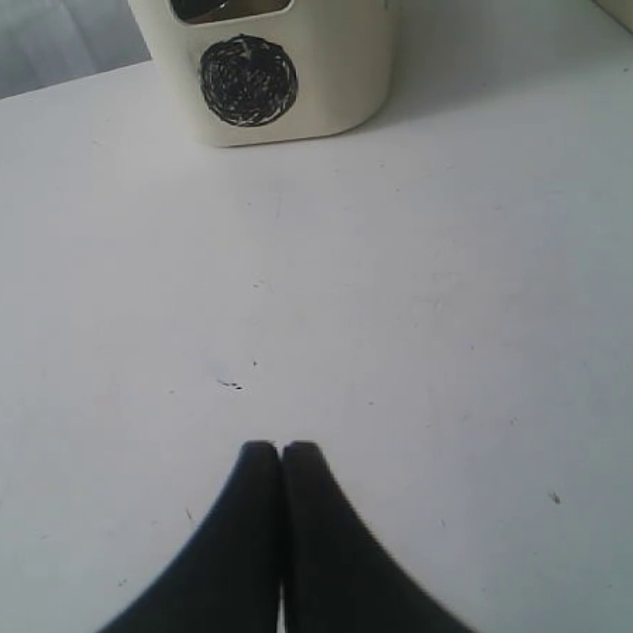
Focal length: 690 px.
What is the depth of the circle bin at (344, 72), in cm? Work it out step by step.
Real size ≈ 15.4 cm
Edge pixels: (164, 74), (391, 74)
Apparent size = 391 - 164 = 227 px
Distance from the camera = focal length · real size / apparent size = 690 · 15.4 / 227 = 46.8 cm
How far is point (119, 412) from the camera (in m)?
0.331
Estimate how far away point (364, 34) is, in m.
0.433
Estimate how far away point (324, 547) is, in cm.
8.2
